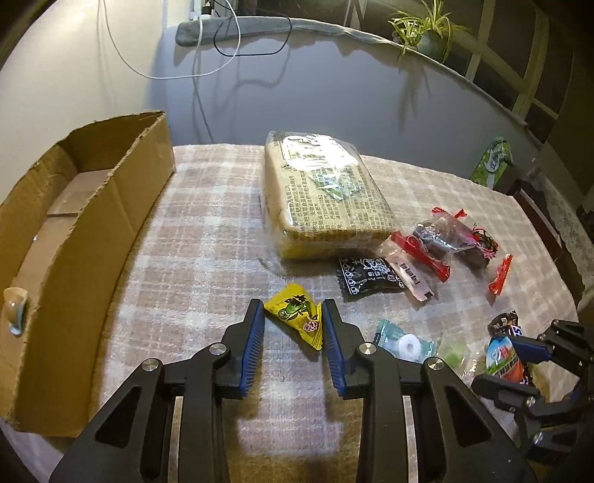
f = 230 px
**Question:** I want to know how far the surface at 107,215 is from the camera.
**Answer:** 0.10 m

**Question:** Looking at this photo, what's the depth of the surface at 125,254?
**Answer:** 0.13 m

**Question:** Is the surface at 469,292 less than 0.07 m away from where the picture was taken? (yes/no)
**Answer:** no

**Question:** Camera-to-surface at 166,70 range?
**Answer:** 0.41 m

**Question:** Estimate the distance between the camera and the surface at 472,141.
**Answer:** 0.59 m

